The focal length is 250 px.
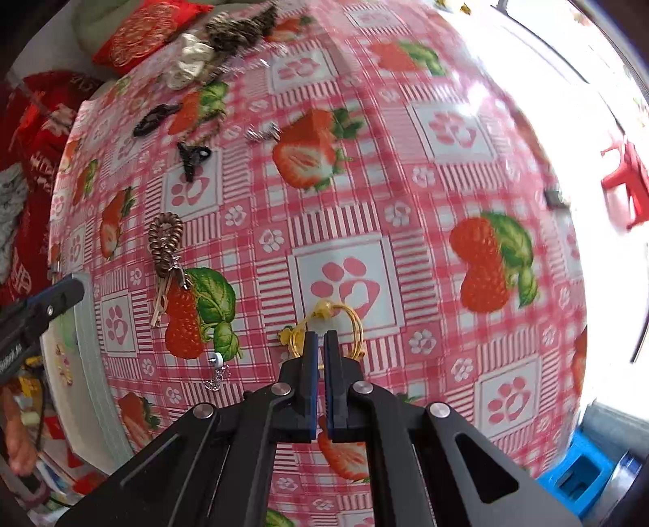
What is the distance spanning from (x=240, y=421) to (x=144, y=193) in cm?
26.9

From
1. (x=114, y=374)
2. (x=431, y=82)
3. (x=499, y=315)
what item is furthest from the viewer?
(x=114, y=374)

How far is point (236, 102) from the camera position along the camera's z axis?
21.1 centimetres

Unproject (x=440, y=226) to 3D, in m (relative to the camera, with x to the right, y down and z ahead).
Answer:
(0.091, -0.038, 0.168)

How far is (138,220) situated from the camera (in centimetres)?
21.6

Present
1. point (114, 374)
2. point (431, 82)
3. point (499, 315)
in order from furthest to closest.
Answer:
point (114, 374), point (431, 82), point (499, 315)

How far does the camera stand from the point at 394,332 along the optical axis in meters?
0.17

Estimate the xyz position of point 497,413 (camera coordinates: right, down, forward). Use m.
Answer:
(0.150, 0.114, 0.145)

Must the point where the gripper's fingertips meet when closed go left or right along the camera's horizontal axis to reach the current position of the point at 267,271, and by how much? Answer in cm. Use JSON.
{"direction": "left", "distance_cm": 3.9}

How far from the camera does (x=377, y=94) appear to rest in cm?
18.5

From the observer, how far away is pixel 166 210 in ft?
0.69

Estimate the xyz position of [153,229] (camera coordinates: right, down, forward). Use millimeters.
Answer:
(-152, -44, 191)

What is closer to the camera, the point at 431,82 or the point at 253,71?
the point at 431,82

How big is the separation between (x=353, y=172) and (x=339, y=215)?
38mm

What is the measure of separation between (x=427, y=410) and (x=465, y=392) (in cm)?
12.9

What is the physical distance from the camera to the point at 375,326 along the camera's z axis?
0.17m

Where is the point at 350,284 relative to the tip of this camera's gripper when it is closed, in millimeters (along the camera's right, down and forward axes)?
(22, -31, 46)

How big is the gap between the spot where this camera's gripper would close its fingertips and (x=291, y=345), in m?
0.05

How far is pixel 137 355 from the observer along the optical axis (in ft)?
0.67

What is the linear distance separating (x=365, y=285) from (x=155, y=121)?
0.32 m

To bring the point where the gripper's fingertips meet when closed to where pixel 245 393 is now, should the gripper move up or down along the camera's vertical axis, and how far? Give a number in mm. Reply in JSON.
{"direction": "down", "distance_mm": 53}

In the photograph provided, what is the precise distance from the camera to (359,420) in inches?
2.64

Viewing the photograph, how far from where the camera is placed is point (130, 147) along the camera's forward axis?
0.24m

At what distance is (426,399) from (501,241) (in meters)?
0.14

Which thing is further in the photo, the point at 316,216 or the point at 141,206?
the point at 141,206

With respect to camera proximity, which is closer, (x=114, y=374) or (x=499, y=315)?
(x=499, y=315)

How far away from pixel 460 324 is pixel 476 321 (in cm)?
1.4
